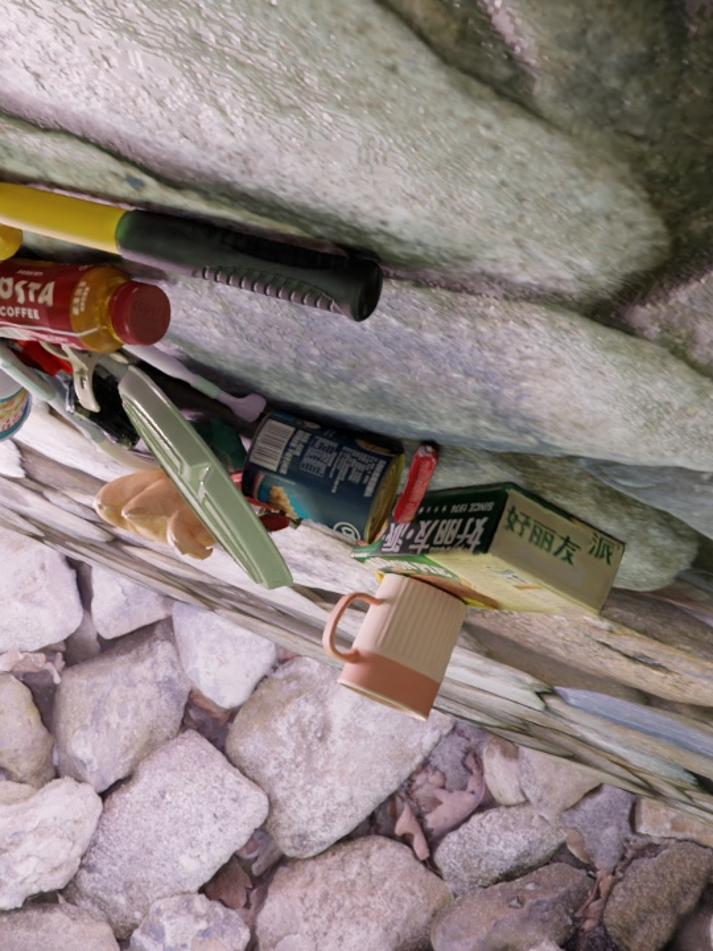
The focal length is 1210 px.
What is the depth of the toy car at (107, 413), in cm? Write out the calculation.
Edges: (77, 404), (135, 446)
Physical size ≈ 6.5 cm
Apparent size = sqrt((135 - 77)^2 + (446 - 404)^2) = 72 px
Distance = focal length * physical size / apparent size = 1210 * 6.5 / 72 = 109.2 cm
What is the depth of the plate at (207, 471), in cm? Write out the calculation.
Edges: (123, 374), (285, 587)
Physical size ≈ 22.5 cm
Apparent size = sqrt((285 - 123)^2 + (587 - 374)^2) = 268 px
Distance = focal length * physical size / apparent size = 1210 * 22.5 / 268 = 101.6 cm
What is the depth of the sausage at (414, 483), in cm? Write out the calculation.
Edges: (430, 443), (401, 524)
Physical size ≈ 6.7 cm
Apparent size = sqrt((430 - 401)^2 + (524 - 443)^2) = 86 px
Distance = focal length * physical size / apparent size = 1210 * 6.7 / 86 = 94.3 cm
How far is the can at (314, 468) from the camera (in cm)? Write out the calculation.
Edges: (247, 453), (397, 498)
Physical size ≈ 12.3 cm
Apparent size = sqrt((397 - 247)^2 + (498 - 453)^2) = 157 px
Distance = focal length * physical size / apparent size = 1210 * 12.3 / 157 = 94.8 cm
